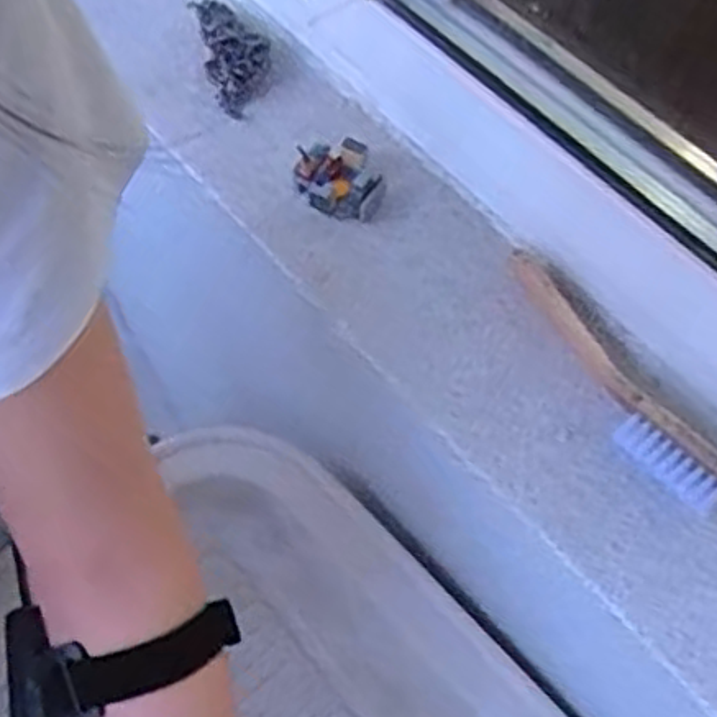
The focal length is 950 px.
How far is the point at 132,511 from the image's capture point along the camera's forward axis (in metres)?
0.391

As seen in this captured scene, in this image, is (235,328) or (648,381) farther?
(235,328)

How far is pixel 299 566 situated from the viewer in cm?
69.5

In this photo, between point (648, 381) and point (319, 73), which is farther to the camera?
point (319, 73)

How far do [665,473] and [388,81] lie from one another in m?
0.328

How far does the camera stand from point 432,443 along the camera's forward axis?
596mm

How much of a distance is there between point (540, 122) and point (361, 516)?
0.301 m

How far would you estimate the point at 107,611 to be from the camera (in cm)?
40.1

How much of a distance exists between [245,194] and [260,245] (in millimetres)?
42

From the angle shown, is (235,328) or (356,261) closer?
(356,261)

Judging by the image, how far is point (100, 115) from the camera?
322 mm

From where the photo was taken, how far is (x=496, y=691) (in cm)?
62.5

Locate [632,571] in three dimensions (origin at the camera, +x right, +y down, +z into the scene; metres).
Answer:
(0.156, 0.121, 0.538)

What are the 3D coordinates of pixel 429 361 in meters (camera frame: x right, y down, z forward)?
(0.045, 0.002, 0.609)

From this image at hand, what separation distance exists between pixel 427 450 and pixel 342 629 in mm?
168

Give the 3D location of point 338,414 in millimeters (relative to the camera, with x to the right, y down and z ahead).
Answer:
(-14, 40, 679)

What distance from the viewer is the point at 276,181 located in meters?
0.676

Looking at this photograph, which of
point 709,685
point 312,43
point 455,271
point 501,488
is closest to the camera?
point 709,685

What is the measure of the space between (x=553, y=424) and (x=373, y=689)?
9.70 inches

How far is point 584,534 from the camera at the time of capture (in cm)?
54.9

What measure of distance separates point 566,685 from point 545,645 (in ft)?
0.096

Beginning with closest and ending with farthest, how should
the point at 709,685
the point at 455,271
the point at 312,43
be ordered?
1. the point at 709,685
2. the point at 455,271
3. the point at 312,43

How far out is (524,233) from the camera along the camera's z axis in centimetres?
64.5
